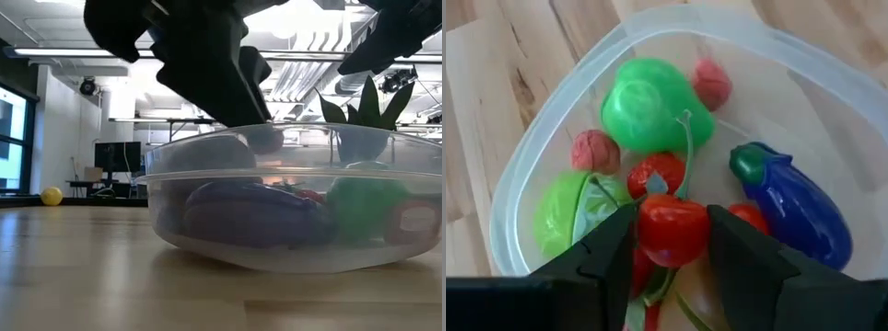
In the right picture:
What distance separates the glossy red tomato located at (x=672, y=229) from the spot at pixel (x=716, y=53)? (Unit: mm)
118 millimetres
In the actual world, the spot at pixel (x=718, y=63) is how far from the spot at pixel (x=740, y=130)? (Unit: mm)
42 millimetres
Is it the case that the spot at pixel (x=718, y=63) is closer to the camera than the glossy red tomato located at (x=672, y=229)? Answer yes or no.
No
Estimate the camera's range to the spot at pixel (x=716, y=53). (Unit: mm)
172 millimetres
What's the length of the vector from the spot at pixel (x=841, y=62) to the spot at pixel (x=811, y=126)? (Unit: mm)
38 millimetres
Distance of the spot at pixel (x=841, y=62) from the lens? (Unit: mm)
164 millimetres
